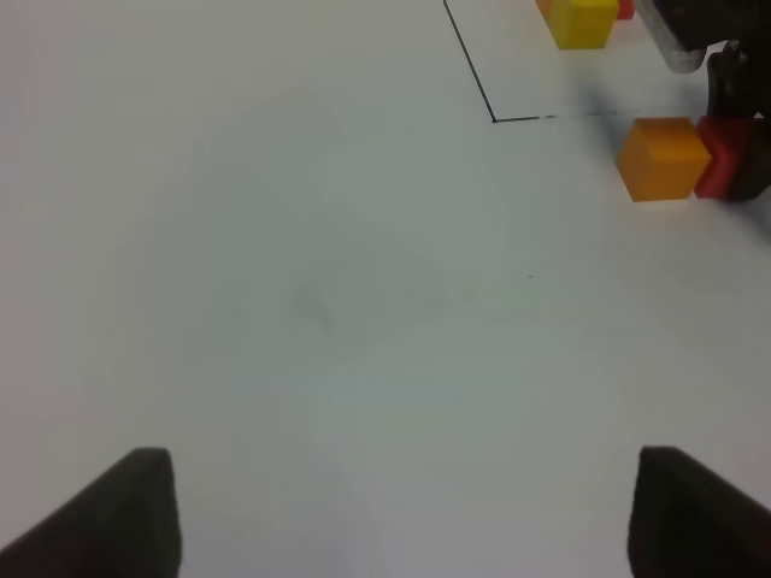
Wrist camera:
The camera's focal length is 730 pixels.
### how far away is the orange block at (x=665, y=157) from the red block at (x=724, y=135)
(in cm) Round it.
It comes to 4 centimeters.

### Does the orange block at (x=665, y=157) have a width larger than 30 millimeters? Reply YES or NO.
YES

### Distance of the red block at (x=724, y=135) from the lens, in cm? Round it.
That's 47 centimeters.

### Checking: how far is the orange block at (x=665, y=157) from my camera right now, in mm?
Somewhere near 466 millimeters.

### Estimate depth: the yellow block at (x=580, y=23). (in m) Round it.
About 0.57 meters.

